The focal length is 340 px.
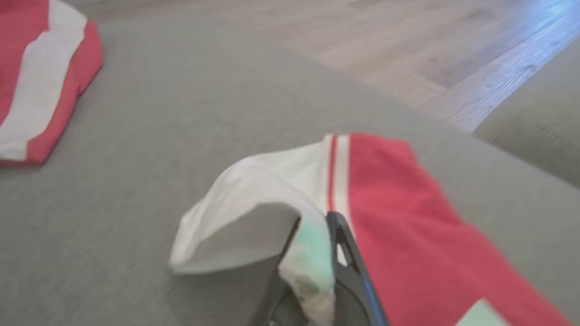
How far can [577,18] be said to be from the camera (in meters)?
1.658

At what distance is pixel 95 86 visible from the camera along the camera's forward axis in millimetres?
304

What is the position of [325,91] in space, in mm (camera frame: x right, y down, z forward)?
(33, -65, 317)

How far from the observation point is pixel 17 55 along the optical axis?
0.948 feet

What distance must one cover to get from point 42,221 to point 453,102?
1069mm

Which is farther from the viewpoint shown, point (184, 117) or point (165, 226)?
point (184, 117)

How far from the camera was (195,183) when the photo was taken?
8.35 inches

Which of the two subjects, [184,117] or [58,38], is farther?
[58,38]

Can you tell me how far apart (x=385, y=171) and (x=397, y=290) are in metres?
0.073

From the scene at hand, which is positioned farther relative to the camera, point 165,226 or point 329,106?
point 329,106

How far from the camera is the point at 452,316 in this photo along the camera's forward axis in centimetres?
13.0

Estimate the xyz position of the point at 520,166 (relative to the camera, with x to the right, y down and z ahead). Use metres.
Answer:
(0.179, 0.002, 0.249)

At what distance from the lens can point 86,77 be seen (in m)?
0.301

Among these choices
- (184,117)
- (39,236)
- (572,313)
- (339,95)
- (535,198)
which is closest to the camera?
(572,313)

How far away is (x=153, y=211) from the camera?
0.196 m

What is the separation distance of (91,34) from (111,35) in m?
0.044

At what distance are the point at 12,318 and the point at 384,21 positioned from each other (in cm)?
158.8

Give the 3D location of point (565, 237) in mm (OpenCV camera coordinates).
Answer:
(169, 45, 189)

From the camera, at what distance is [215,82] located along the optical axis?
31.5 centimetres

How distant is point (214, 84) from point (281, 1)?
57.50 inches

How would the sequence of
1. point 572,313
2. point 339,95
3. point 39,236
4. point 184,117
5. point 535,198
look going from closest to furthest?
point 572,313 → point 39,236 → point 535,198 → point 184,117 → point 339,95

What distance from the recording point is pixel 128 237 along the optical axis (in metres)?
0.182

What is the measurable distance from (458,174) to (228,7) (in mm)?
1514
